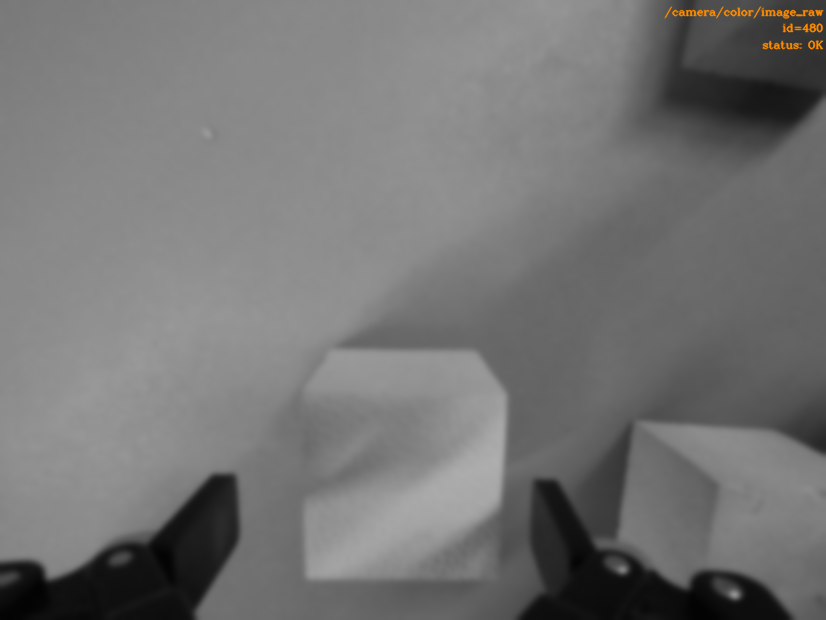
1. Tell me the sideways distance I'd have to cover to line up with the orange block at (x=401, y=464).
Right by 6 mm.
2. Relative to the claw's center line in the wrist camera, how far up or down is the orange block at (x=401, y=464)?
Up by 20 mm.
